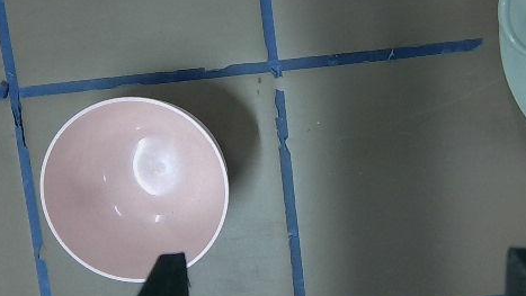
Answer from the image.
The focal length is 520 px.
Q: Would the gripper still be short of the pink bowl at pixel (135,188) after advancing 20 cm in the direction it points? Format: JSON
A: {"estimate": true}
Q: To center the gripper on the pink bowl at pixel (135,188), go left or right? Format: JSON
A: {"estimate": "left"}
